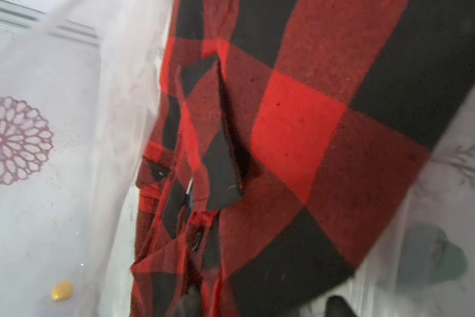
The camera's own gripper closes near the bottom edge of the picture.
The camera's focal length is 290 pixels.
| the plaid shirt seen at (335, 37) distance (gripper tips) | 8.5 cm |
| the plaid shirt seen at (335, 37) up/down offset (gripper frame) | 7.8 cm up |
